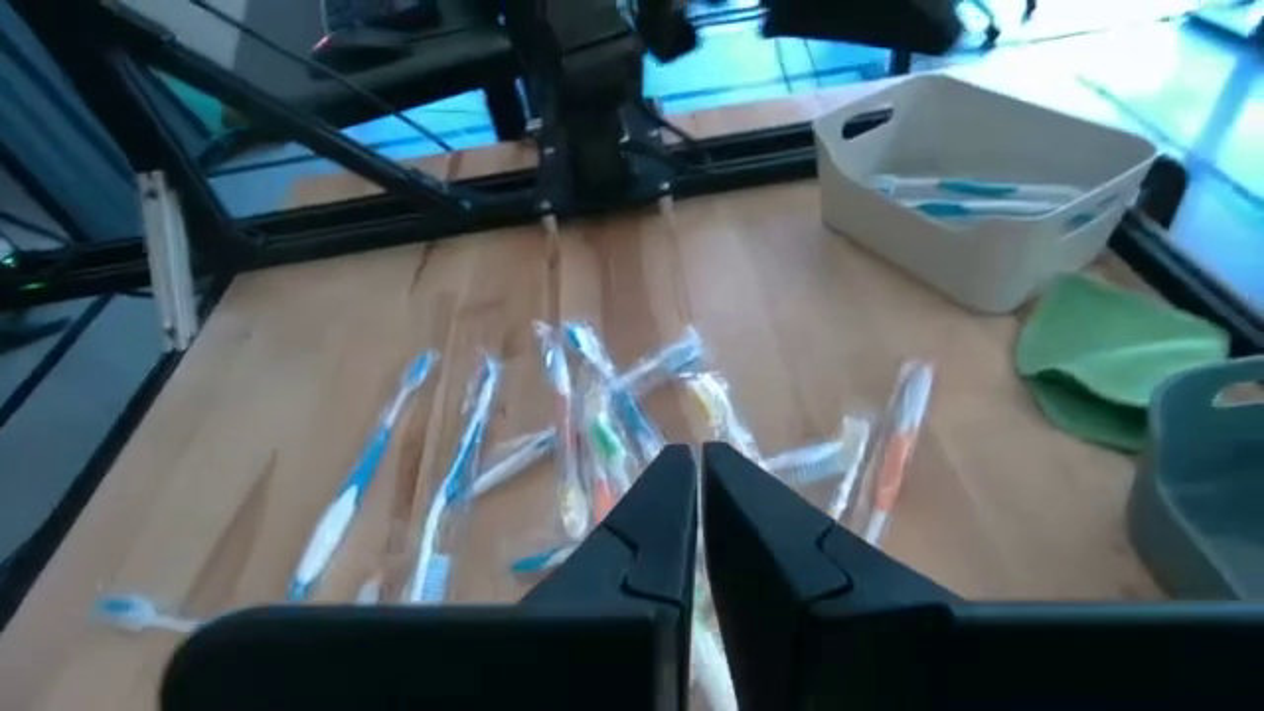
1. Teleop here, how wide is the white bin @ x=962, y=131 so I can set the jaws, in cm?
It's about 20 cm across.
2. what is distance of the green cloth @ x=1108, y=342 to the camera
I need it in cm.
Estimated at 38 cm.
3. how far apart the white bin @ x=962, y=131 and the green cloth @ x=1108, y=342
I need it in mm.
Approximately 226 mm.
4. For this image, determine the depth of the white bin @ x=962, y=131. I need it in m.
It's 0.52 m away.
